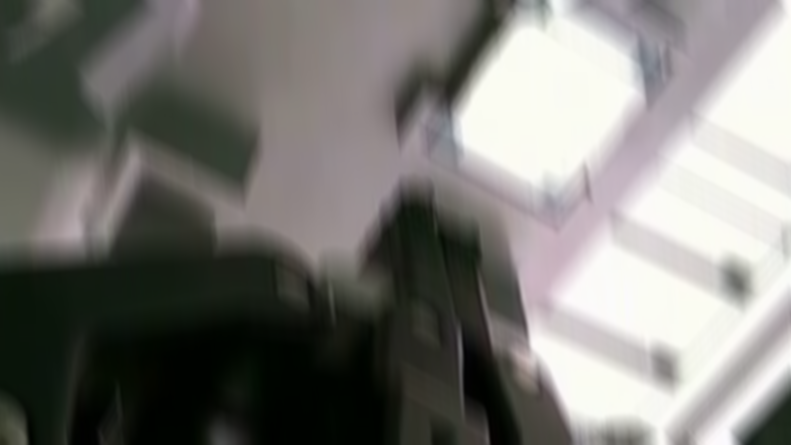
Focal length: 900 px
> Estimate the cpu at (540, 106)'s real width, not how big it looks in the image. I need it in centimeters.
Roughly 4.4 cm.
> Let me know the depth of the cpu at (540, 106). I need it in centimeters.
Roughly 24.7 cm.
